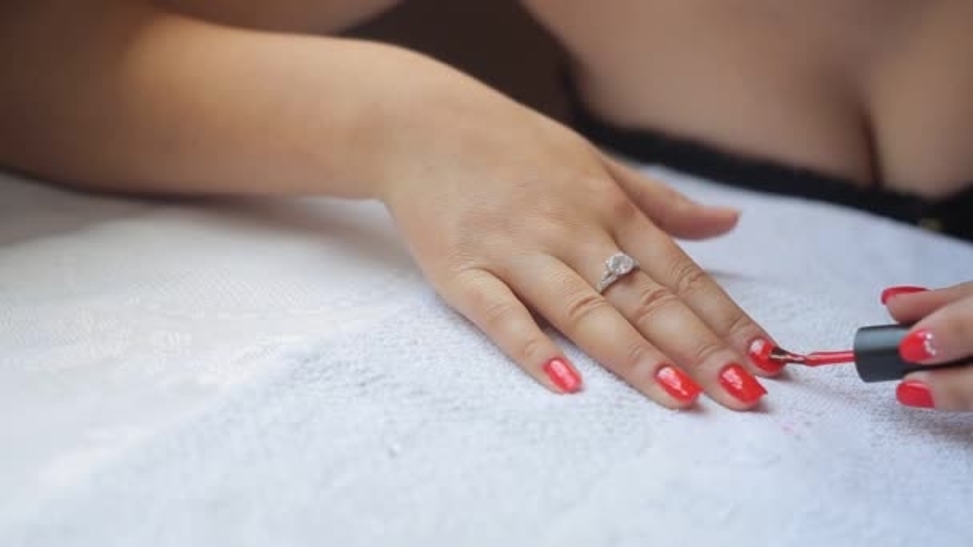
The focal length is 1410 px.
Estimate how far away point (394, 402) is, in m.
0.482
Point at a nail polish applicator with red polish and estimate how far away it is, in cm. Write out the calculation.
Location: (863, 355)
Edge pixels: (751, 354), (972, 357)
Span in pixels = sqrt((972 - 751)^2 + (357 - 354)^2) = 221 px
True span: about 7.6 cm
Distance = focal length * true span / span in pixels = 1410 * 7.6 / 221 = 48.5 cm
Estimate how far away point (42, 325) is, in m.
0.520
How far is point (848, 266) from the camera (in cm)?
61.9
